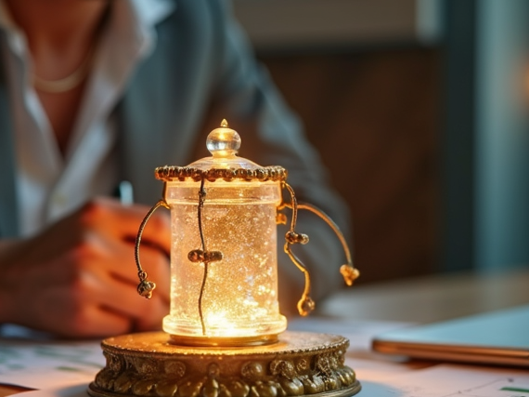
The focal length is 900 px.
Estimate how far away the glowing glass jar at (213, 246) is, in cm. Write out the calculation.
Edges: (223, 119), (225, 345)
Physical span ≈ 18.6 cm
Span in the image = √((225 - 223)² + (345 - 119)²) = 226 px
Depth = focal length × physical span / span in the image = 900 × 18.6 / 226 = 74.1 cm
